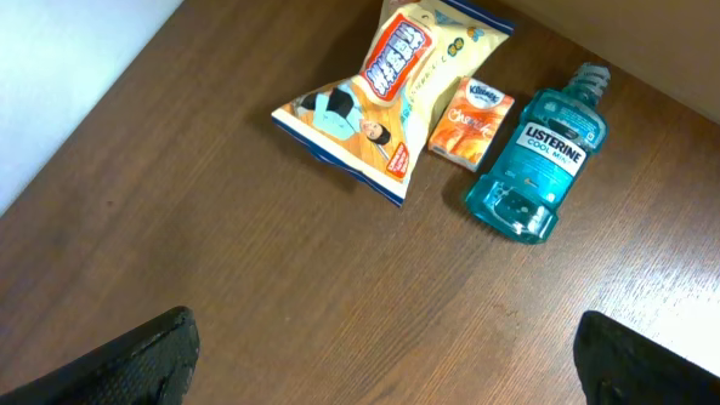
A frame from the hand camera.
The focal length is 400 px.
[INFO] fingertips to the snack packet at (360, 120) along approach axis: 9.6 inches
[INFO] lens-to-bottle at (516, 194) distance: 13.5 inches
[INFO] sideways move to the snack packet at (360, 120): 0.9 inches left
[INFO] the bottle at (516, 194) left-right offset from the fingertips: 4.4 inches right
